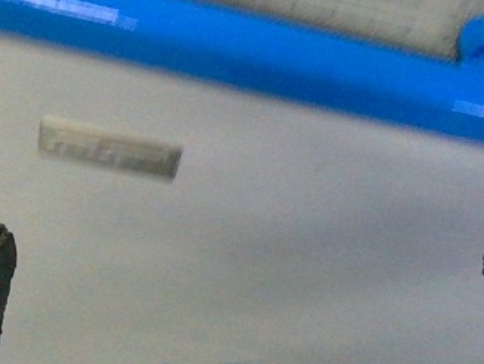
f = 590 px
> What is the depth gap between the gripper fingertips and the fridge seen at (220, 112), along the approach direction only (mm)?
166
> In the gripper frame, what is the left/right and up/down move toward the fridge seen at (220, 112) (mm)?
right: 3 / down: 63
